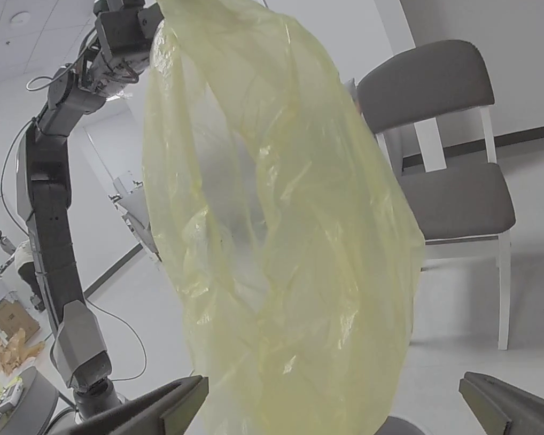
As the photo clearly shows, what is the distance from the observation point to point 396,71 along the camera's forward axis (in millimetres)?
703

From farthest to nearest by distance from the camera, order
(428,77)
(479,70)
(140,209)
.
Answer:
1. (140,209)
2. (428,77)
3. (479,70)

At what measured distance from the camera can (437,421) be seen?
1.592 feet

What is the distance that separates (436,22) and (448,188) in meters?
1.67

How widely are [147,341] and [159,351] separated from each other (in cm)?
22.2

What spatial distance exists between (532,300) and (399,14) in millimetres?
1331

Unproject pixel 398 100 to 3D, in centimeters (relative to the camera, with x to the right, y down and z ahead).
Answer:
(36.4, -35.8, 73.6)

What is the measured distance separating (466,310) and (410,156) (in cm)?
154.1

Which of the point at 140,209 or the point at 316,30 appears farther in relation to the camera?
the point at 140,209

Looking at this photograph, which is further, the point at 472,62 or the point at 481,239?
the point at 472,62

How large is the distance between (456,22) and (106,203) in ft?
13.80

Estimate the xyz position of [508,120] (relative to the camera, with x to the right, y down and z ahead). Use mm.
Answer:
(1685, -769, 1501)

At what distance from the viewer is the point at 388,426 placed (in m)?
0.40

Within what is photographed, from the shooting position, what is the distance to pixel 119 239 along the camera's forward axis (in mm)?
3624

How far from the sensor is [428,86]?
2.172 ft

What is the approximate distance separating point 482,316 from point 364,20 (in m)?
1.99

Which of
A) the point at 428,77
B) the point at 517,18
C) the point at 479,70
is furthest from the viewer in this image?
the point at 517,18

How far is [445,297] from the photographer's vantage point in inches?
31.99

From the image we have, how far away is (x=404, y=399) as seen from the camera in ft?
1.94

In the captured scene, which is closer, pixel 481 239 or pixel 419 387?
pixel 481 239

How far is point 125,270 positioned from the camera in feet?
11.04

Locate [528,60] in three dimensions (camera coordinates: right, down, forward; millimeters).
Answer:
(1671, -1151, 1236)

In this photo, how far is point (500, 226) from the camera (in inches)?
16.01
